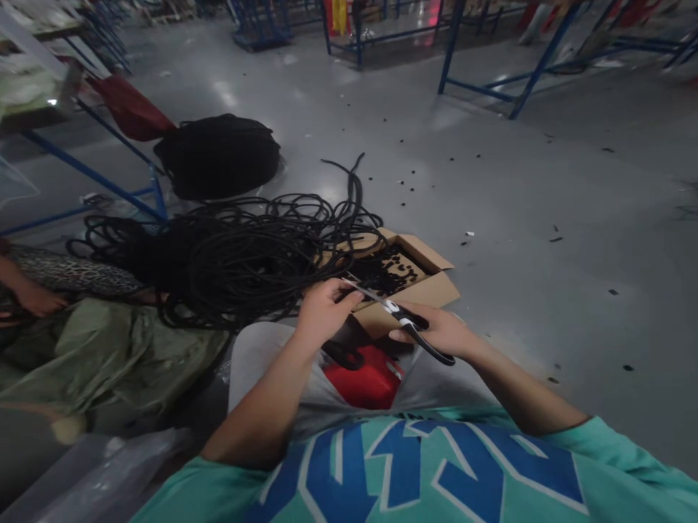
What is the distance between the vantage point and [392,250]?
1111mm

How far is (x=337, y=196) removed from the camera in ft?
4.687

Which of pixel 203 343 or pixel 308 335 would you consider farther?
pixel 203 343

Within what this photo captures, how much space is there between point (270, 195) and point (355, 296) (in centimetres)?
146.2

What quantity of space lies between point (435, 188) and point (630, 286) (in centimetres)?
111.6

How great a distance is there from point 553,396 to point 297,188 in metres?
1.610

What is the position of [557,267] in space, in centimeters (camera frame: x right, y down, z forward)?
(98.2, 3.6, 105.3)

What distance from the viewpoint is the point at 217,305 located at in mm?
976

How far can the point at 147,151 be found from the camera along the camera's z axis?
5.119 ft

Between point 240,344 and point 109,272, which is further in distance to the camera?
point 109,272

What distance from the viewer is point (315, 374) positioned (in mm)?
420

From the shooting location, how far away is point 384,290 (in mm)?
996

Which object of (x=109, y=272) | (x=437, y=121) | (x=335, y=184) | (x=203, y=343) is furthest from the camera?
(x=437, y=121)

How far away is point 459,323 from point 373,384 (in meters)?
0.283

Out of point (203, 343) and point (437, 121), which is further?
point (437, 121)

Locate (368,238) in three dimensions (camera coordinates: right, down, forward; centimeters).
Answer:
(9.7, -14.4, 109.7)

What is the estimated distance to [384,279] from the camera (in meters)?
1.039

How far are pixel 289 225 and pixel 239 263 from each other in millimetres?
449

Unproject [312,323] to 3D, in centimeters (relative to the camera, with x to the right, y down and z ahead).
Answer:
(-4.2, 9.3, 26.3)

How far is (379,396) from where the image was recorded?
0.420 meters

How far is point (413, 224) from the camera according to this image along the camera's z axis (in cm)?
127.1

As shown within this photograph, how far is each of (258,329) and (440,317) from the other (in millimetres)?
346

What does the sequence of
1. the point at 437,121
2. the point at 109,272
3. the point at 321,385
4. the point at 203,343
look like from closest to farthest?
the point at 321,385 → the point at 109,272 → the point at 203,343 → the point at 437,121
